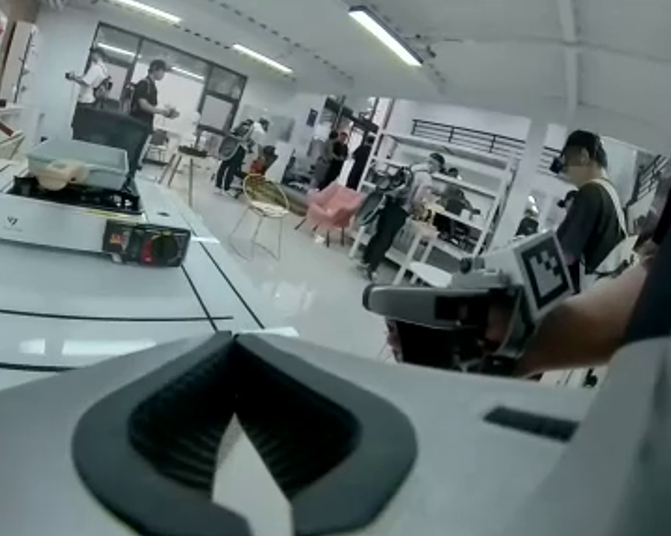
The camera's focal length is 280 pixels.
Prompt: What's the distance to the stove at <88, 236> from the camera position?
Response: The depth is 30.5 cm.

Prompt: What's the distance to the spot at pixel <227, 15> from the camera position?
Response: The depth is 278.8 cm.

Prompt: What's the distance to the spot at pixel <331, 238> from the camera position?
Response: The depth is 430.3 cm.

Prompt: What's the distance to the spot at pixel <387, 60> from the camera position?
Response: The depth is 359.9 cm.

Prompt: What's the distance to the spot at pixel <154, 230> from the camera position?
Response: The depth is 35.7 cm.

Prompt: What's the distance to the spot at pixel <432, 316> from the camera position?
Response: The depth is 24.4 cm.

